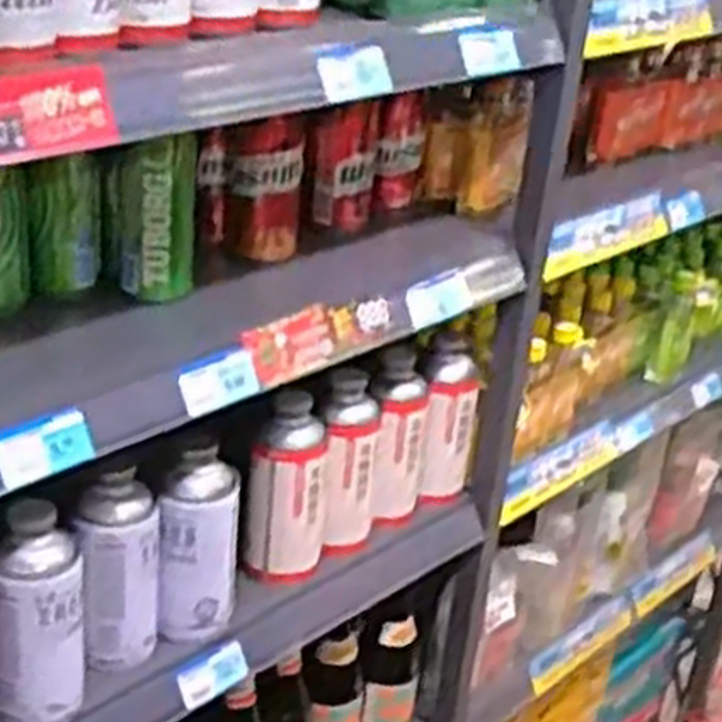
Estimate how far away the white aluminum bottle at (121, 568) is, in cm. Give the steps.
Endpoints: (110, 470), (131, 667)
Physical span ~ 17.0 cm
Apparent span = sqrt((131 - 110)**2 + (667 - 470)**2) = 198 px
Focal length ~ 1220 px
Distance = focal length * physical span / apparent span = 1220 * 17.0 / 198 = 104.7 cm
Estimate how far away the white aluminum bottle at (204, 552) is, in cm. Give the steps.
Endpoints: (199, 438), (199, 642)
Physical span ~ 18.1 cm
Apparent span = 642 - 438 = 204 px
Distance = focal length * physical span / apparent span = 1220 * 18.1 / 204 = 108.2 cm
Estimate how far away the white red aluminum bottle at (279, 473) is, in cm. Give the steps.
Endpoints: (290, 388), (280, 581)
Physical span ~ 18.7 cm
Apparent span = sqrt((290 - 280)**2 + (581 - 388)**2) = 193 px
Distance = focal length * physical span / apparent span = 1220 * 18.7 / 193 = 118.2 cm
